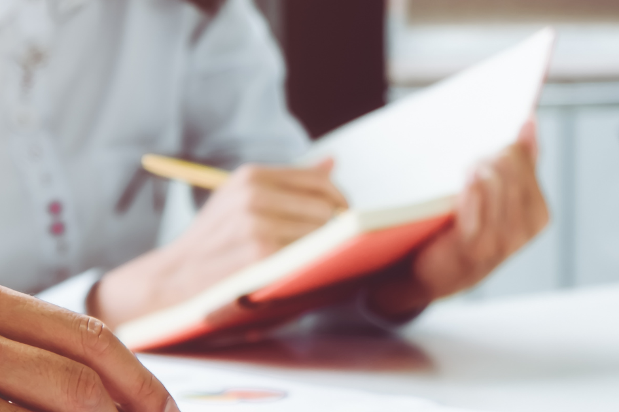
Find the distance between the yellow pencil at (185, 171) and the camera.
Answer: Roughly 998 millimetres.
